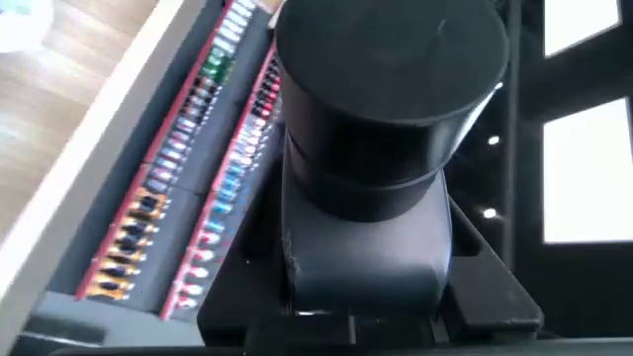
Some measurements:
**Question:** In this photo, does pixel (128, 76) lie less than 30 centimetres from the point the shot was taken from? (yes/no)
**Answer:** No.

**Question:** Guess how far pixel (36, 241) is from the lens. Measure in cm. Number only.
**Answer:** 34.7

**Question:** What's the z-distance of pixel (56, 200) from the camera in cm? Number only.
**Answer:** 36.4

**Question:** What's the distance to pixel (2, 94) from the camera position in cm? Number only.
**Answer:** 48.5

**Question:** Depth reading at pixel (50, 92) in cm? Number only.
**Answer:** 51.6

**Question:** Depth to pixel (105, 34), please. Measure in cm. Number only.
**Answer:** 58.6

